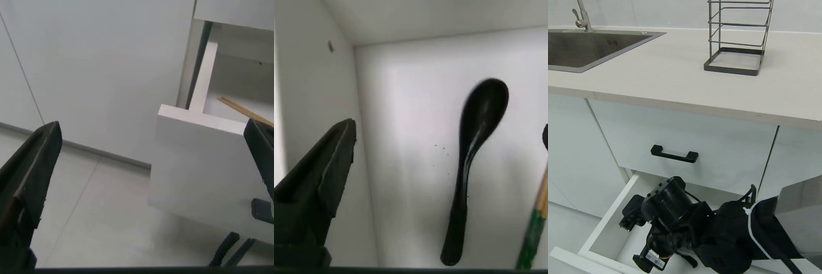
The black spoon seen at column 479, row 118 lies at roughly 221 millimetres from the camera.
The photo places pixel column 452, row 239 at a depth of 221 millimetres.
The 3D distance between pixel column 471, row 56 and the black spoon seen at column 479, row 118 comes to 62 millimetres.
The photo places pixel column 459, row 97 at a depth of 237 millimetres.
